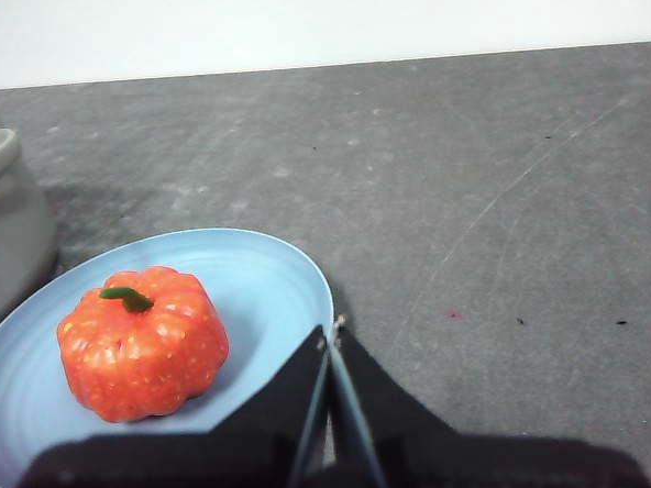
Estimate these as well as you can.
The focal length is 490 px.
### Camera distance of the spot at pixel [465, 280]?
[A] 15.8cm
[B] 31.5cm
[B]

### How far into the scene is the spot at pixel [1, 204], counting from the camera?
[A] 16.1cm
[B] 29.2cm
[B]

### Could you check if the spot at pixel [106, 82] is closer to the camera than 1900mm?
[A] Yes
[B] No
[A]

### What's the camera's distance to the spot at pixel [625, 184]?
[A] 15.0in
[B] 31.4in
[A]

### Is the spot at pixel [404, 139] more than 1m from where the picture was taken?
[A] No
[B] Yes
[A]

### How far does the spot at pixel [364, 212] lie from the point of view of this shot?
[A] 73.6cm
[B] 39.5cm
[B]

